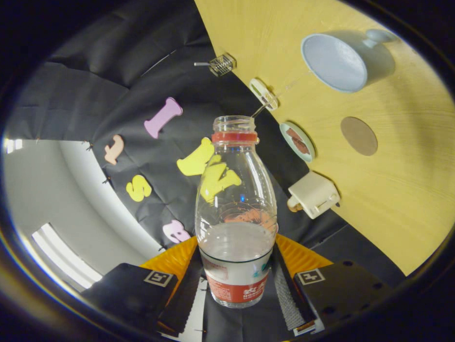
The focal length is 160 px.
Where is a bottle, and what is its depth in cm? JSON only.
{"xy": [236, 199], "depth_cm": 9.5}
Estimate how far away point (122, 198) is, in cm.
115.1
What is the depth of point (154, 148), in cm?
94.4
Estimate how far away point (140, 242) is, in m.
1.37
